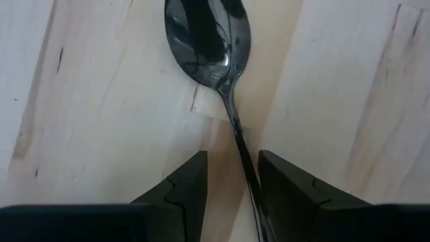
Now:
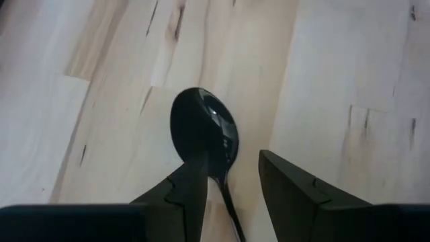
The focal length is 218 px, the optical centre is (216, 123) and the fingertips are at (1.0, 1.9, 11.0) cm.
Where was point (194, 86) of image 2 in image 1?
out of view
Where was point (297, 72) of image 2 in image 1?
out of view
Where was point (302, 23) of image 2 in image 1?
out of view
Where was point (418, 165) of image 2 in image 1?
out of view
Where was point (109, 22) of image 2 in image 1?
out of view
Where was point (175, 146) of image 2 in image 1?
[172, 51]
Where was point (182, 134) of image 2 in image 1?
[180, 38]
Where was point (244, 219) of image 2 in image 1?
[252, 142]
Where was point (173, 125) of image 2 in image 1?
[168, 24]
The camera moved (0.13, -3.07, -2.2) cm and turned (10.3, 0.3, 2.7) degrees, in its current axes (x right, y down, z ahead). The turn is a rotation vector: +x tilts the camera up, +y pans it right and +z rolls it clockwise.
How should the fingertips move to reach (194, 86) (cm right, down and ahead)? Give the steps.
In image 1: out of view, so can't triangulate
Estimated depth ≈ 14.6 cm
Right of the camera = (x − centre x) × depth ÷ focal length = (194 − 216) × 14.6 ÷ 218 = -1.5 cm
Down from the camera = (y − centre y) × depth ÷ focal length = (86 − 123) × 14.6 ÷ 218 = -2.5 cm
Offset = (right, down, depth) − fingertips = (-1.5, -2.5, 14.6) − (1.0, 1.9, 11.0) = (-2.5, -4.4, 3.6) cm
Would closing now pinch that exact spot? no
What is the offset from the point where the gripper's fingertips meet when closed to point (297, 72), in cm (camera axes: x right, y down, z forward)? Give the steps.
In image 1: out of view, so can't triangulate
Estimated depth ≈ 14.2 cm
Right of the camera = (x − centre x) × depth ÷ focal length = (297 − 216) × 14.2 ÷ 218 = 5.3 cm
Down from the camera = (y − centre y) × depth ÷ focal length = (72 − 123) × 14.2 ÷ 218 = -3.3 cm
Offset = (right, down, depth) − fingertips = (5.3, -3.3, 14.2) − (1.0, 1.9, 11.0) = (4.3, -5.2, 3.2) cm
Would closing now pinch that exact spot? no
